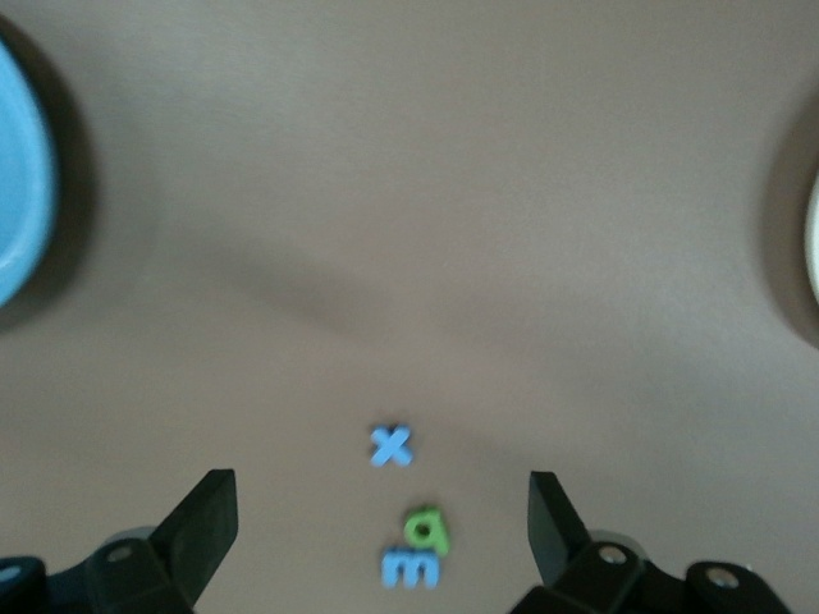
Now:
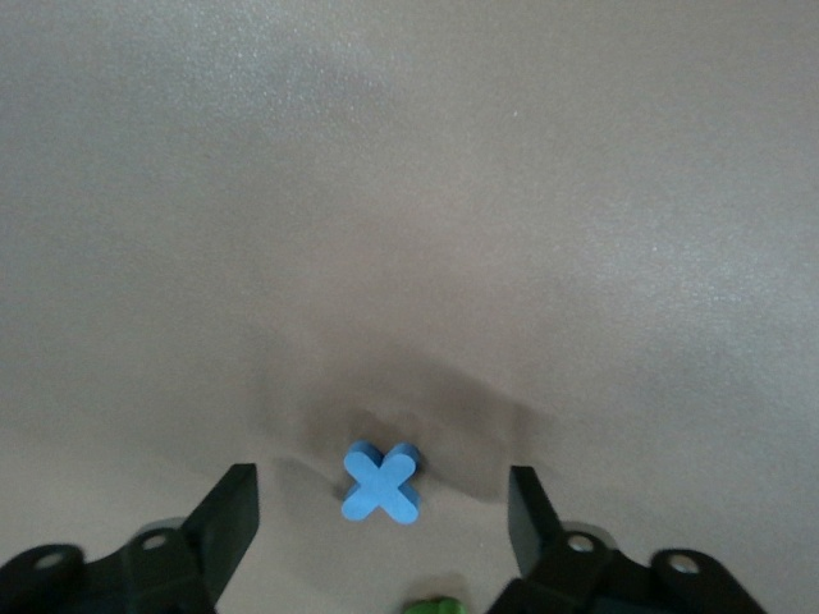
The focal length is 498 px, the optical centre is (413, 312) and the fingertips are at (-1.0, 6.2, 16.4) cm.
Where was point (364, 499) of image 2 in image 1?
[380, 454]
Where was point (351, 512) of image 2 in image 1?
[375, 462]
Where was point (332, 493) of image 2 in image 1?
[361, 454]
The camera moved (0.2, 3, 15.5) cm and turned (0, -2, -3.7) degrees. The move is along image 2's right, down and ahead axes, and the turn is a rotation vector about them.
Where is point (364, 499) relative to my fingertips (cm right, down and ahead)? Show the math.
Same point in image 1: (380, 454)
Lens distortion: small
With the camera's turn undone = (380, 454) rotated by (0, 2, 3.7) degrees = (388, 452)
Disparity in y = 452 − 499 = -47 px
Pixels from centre = 452 − 312 = 140 px
Depth = (focal length × move down − pixels from centre × move ahead) / disparity = (498 × 3 − 140 × 15.5) / (-47) = (1494 − 2170) / (-47) = -676 / (-47) = 14.4 cm
Right of the camera = (x − centre x) × depth / focal length = (364 − 413) × 14.4 / 498 = -1.4 cm
Down from the camera = (y − centre y) × depth / focal length = (499 − 312) × 14.4 / 498 = 5.4 cm
Offset = (right, down, depth) − fingertips = (-1.4, 5.4, 14.4) − (-1.0, 6.2, 16.4) = (-0.4, -0.8, -2.0) cm
Would closing now pinch that exact spot? yes
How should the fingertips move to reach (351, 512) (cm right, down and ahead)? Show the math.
Same point in image 1: (375, 462)
Lens distortion: small
With the camera's turn undone = (375, 462) rotated by (0, 2, 3.7) degrees = (383, 459)
Disparity in y = 459 − 512 = -53 px
Pixels from centre = 459 − 312 = 147 px
Depth = (focal length × move down − pixels from centre × move ahead) / disparity = (498 × 3 − 147 × 15.5) / (-53) = (1494 − 2278.5) / (-53) = -784.5 / (-53) = 14.8 cm
Right of the camera = (x − centre x) × depth / focal length = (351 − 413) × 14.8 / 498 = -1.8 cm
Down from the camera = (y − centre y) × depth / focal length = (512 − 312) × 14.8 / 498 = 5.9 cm
Offset = (right, down, depth) − fingertips = (-1.8, 5.9, 14.8) − (-1.0, 6.2, 16.4) = (-0.8, -0.3, -1.6) cm
Would closing now pinch that exact spot? yes
